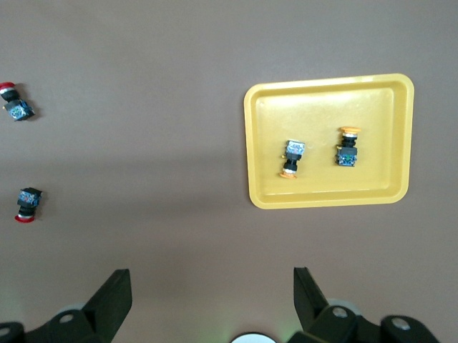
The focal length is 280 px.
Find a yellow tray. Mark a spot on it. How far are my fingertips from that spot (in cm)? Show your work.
Where the fingertips would meet: pixel (212, 273), depth ~ 16.4 cm
Yellow tray: pixel (304, 111), depth ~ 58.7 cm
Forward = object depth - fingertip depth = 58.7 - 16.4 = 42.3 cm
Right of the fingertips ~ 16.7 cm
Down from the fingertips ~ -19.0 cm
Total distance = sqrt(forward**2 + right**2 + down**2) = sqrt(42.3**2 + 16.7**2 + (-19.0)**2) = 49.3 cm
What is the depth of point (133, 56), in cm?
58.3
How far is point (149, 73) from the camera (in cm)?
58.8
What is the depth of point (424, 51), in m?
0.544
